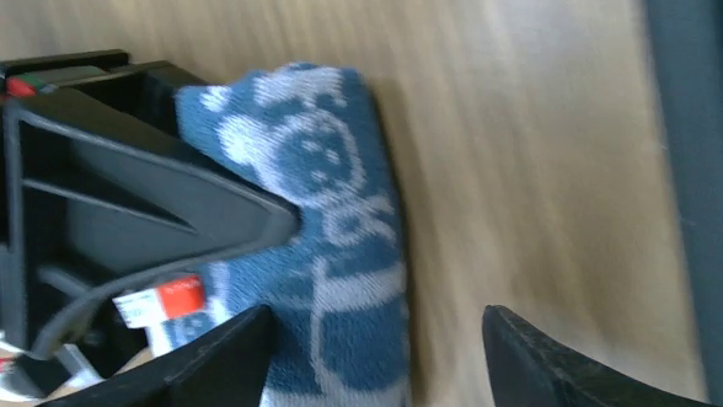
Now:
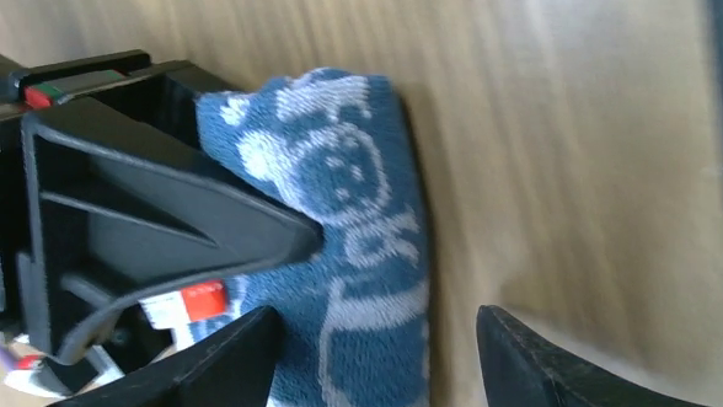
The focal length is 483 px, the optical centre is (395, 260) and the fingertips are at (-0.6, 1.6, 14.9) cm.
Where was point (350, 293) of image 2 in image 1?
[334, 272]
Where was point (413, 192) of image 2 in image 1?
[385, 177]
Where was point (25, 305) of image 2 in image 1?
[2, 298]
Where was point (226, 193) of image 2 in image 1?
[207, 178]
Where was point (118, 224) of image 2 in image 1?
[98, 212]
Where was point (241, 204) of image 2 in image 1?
[221, 189]
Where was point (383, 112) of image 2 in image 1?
[355, 101]
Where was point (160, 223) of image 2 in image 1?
[141, 210]
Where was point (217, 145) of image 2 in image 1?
[197, 133]
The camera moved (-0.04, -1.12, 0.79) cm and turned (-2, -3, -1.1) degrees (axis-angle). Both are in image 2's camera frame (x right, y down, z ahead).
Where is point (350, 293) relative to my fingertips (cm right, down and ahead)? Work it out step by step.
Match in image 1: (334, 272)
Lens distortion: small
Without the rotation = (334, 272) rotated by (2, 3, 1.1) degrees = (360, 254)
Disparity in y = 254 - 293 = -39 px
Pixels from centre = 254 - 260 = -6 px
Depth = (focal length * move down - pixels from centre * move ahead) / disparity = (483 * (-1.12) - (-6) * 0.79) / (-39) = (-540.96 - (-4.74)) / (-39) = -536.22 / (-39) = 13.7 cm
Right of the camera = (x - centre x) * depth / focal length = (350 - 395) * 13.7 / 483 = -1.3 cm
Down from the camera = (y - centre y) * depth / focal length = (293 - 260) * 13.7 / 483 = 0.9 cm
From the fingertips = (right, down, depth) - fingertips = (-1.3, 0.9, 13.7) - (-0.6, 1.6, 14.9) = (-0.7, -0.7, -1.2) cm
Between the fingers? maybe
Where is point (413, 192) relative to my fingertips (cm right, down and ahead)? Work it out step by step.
Match in image 1: (385, 177)
Lens distortion: small
Without the rotation = (385, 177) rotated by (2, 3, 1.1) degrees = (412, 160)
Disparity in y = 160 - 192 = -32 px
Pixels from centre = 160 - 260 = -100 px
Depth = (focal length * move down - pixels from centre * move ahead) / disparity = (483 * (-1.12) - (-100) * 0.79) / (-32) = (-540.96 - (-79)) / (-32) = -461.96 / (-32) = 14.4 cm
Right of the camera = (x - centre x) * depth / focal length = (413 - 395) * 14.4 / 483 = 0.5 cm
Down from the camera = (y - centre y) * depth / focal length = (192 - 260) * 14.4 / 483 = -2.0 cm
From the fingertips = (right, down, depth) - fingertips = (0.5, -2.0, 14.4) - (-0.6, 1.6, 14.9) = (1.1, -3.6, -0.5) cm
Between the fingers? no
